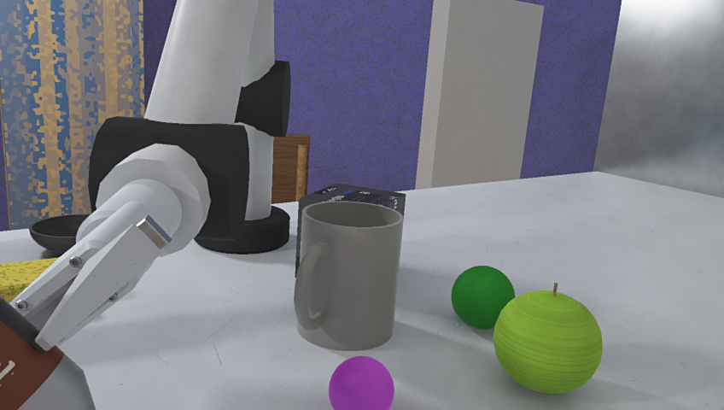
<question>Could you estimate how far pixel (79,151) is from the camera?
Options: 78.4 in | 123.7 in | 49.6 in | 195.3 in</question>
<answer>78.4 in</answer>
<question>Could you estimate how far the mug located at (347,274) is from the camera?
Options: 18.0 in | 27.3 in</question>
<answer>18.0 in</answer>
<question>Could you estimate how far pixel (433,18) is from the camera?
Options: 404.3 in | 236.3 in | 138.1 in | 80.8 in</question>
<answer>80.8 in</answer>
